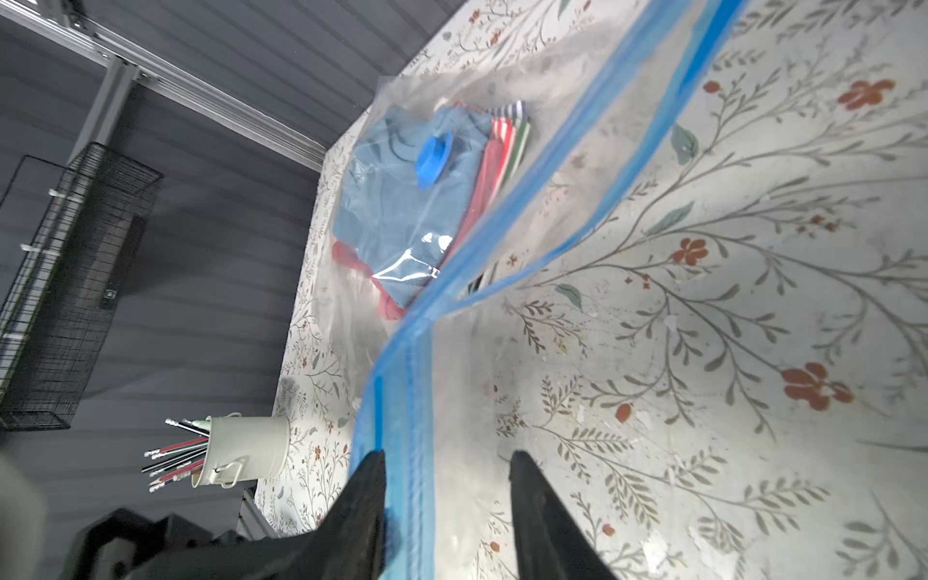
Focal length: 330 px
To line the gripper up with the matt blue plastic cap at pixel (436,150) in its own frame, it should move 1.4 cm left and 5.9 cm up.
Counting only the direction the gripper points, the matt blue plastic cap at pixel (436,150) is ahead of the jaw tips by 24.2 cm.
